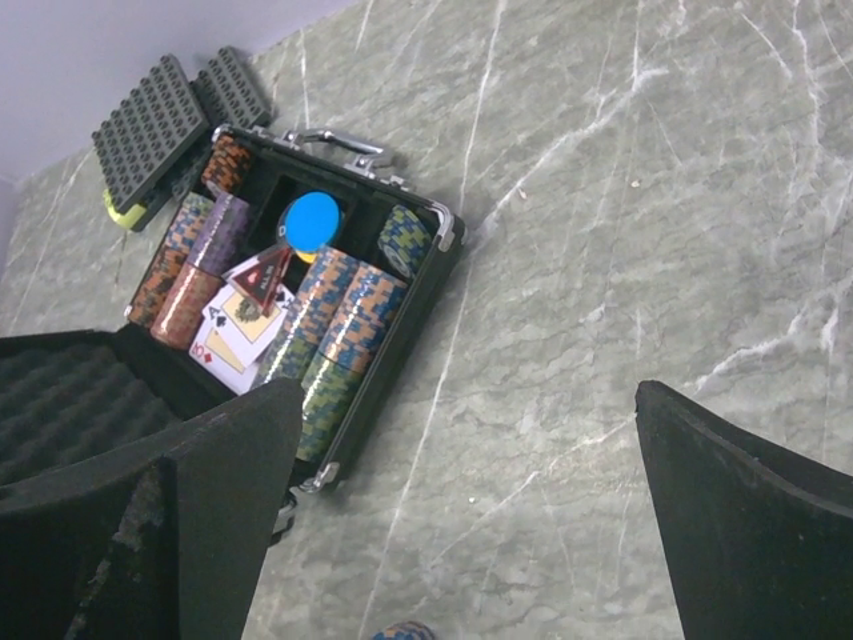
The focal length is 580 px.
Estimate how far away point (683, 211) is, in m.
0.338
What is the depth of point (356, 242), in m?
0.440
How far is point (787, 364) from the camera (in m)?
0.291
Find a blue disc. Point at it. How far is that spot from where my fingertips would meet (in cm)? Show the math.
Where the fingertips would meet: pixel (465, 390), depth ≈ 14.9 cm
Blue disc: pixel (309, 223), depth ≈ 45.5 cm
Forward = object depth - fingertip depth = 45.5 - 14.9 = 30.6 cm
Right of the fingertips ≈ -13.4 cm
Down from the fingertips ≈ -9.3 cm
Distance = √(forward² + right² + down²) = √(30.6² + (-13.4)² + (-9.3)²) = 34.7 cm
